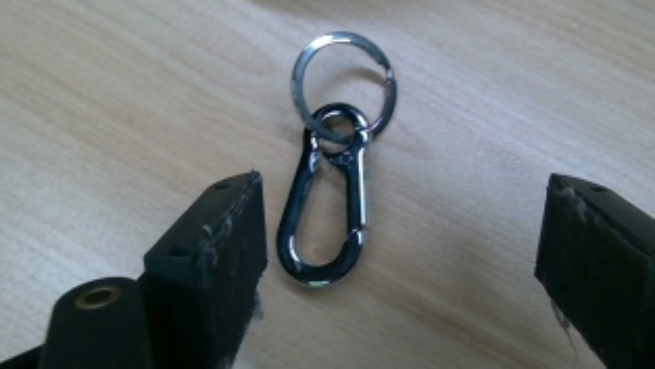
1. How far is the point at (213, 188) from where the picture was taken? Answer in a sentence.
The distance between the lens and the point at (213, 188) is 94 mm.
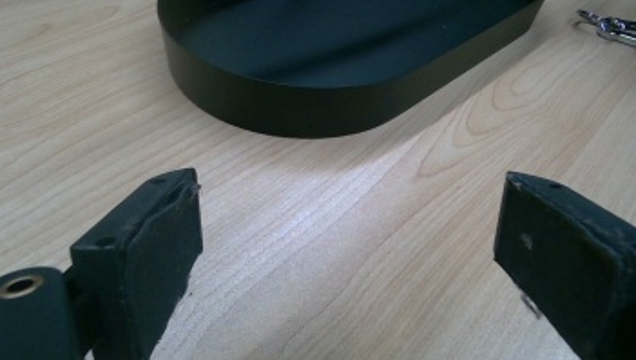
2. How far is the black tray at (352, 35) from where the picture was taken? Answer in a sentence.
The distance between the lens and the black tray at (352, 35) is 254 mm.
